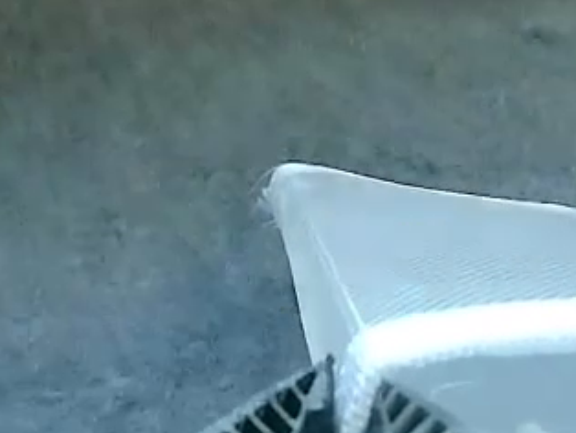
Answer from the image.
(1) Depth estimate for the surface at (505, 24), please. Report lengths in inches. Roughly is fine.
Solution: 16 inches
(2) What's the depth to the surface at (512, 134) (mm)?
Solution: 354 millimetres
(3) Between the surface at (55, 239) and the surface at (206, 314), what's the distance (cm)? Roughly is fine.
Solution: 8 centimetres
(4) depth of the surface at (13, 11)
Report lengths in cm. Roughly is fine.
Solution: 48 centimetres
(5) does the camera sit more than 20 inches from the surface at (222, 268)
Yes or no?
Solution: no
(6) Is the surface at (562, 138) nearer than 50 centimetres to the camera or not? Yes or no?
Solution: yes
